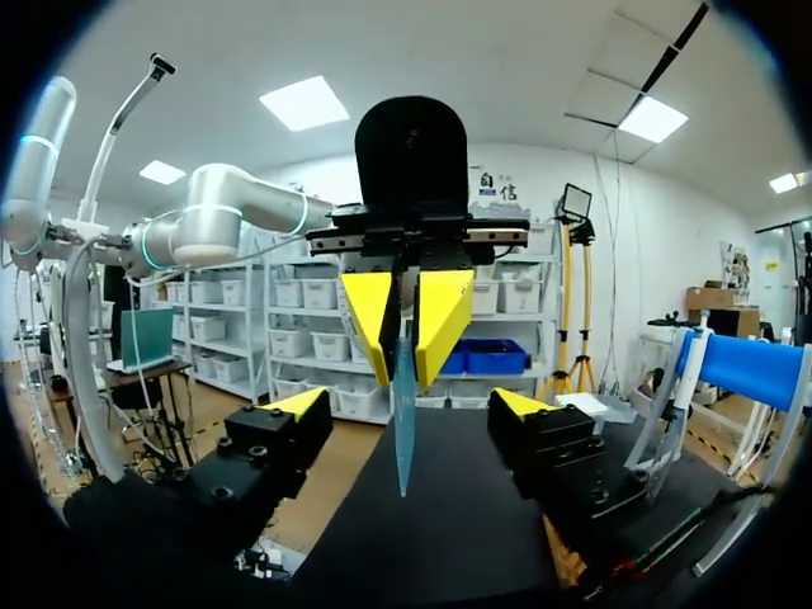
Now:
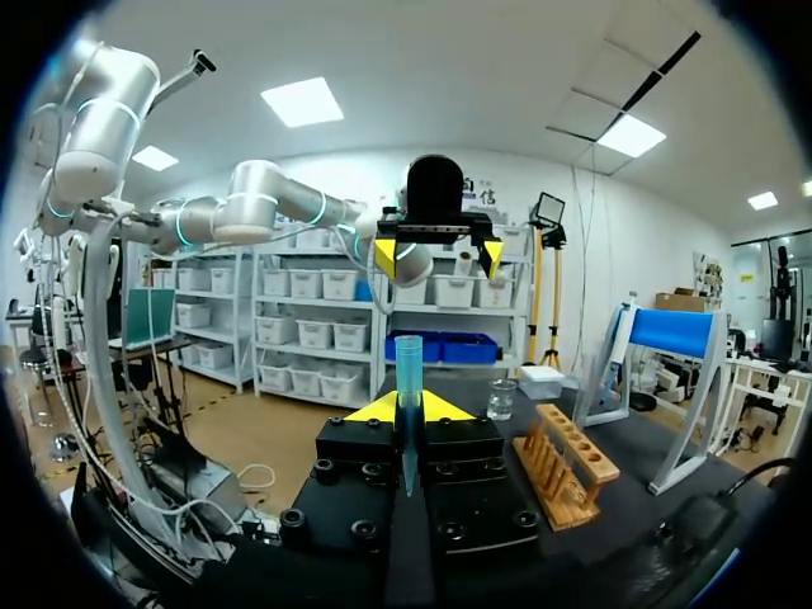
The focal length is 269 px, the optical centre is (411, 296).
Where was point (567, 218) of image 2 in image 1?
[594, 211]
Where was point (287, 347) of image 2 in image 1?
[302, 360]
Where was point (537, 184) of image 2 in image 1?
[561, 176]
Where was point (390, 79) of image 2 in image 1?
[393, 71]
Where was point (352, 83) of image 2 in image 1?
[353, 79]
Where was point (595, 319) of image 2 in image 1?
[627, 319]
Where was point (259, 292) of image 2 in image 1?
[272, 304]
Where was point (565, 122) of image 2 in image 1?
[583, 107]
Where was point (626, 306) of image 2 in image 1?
[697, 332]
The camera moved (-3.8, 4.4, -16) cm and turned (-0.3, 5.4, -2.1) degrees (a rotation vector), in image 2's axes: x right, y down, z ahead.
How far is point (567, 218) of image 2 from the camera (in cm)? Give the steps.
In image 1: (594, 211)
Lens distortion: too large to triangulate
Depth ≈ 243.7 cm
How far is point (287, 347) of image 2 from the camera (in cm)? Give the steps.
In image 1: (302, 360)
Lens distortion: too large to triangulate
Depth ≈ 209.5 cm
